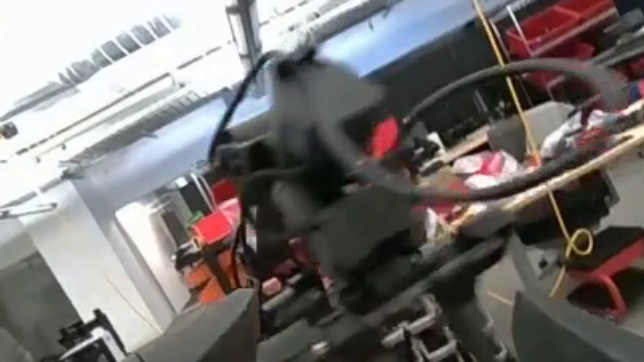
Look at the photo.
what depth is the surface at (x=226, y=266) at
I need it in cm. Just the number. 246.9
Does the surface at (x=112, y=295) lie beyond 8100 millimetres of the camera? No
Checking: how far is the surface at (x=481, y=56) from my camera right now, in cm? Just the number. 471.5
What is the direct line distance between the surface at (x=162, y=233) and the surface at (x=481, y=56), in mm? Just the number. 3407
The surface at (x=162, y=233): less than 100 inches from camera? No
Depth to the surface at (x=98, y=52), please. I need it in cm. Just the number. 374.4
